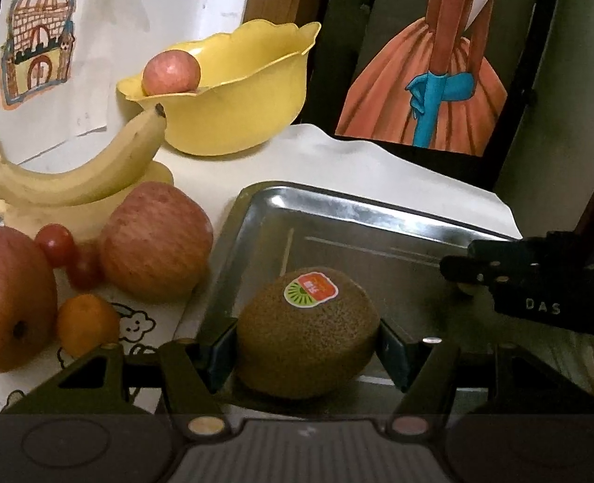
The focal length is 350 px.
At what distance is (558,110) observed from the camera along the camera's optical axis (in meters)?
0.985

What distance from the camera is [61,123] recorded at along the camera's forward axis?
0.251 meters

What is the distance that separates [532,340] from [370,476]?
23.4cm

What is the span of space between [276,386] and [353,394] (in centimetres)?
5.0

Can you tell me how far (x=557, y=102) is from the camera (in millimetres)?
987

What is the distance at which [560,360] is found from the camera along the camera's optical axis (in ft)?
0.629

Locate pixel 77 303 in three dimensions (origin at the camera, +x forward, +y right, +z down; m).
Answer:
(0.138, -0.104, 0.029)

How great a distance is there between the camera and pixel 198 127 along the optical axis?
0.299 metres

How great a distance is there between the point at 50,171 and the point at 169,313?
196 mm

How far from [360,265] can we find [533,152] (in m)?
1.343

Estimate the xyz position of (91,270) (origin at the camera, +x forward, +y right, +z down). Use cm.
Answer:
(17.0, -11.6, 1.6)

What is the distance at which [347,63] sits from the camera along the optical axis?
27.31 inches

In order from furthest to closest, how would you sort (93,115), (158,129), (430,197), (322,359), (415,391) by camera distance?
(430,197)
(93,115)
(158,129)
(322,359)
(415,391)

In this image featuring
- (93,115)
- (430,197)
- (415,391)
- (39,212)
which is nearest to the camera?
(415,391)

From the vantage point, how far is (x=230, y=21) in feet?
1.464

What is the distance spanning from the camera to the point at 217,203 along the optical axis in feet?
0.947

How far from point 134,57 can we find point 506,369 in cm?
42.5

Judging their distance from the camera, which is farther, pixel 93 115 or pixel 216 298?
pixel 93 115

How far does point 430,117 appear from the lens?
861mm

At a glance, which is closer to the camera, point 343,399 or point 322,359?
point 322,359

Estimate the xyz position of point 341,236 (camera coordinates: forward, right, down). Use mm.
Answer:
(275, 35, -4)

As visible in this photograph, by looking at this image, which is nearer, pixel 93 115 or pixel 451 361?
pixel 451 361

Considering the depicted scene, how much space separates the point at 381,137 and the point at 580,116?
784mm
